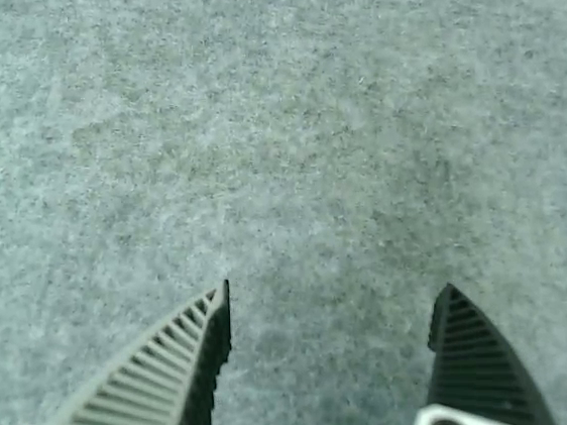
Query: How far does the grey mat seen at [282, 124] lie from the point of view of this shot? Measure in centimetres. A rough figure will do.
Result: The depth is 16 cm.
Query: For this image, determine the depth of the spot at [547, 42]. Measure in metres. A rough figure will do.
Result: Estimated at 0.17 m.
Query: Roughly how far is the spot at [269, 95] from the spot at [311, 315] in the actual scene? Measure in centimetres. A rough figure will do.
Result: About 8 cm.
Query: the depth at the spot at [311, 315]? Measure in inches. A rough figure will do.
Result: The spot at [311, 315] sits about 5 in away.
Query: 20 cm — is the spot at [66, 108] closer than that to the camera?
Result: Yep.
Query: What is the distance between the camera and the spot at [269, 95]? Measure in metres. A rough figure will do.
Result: About 0.16 m.
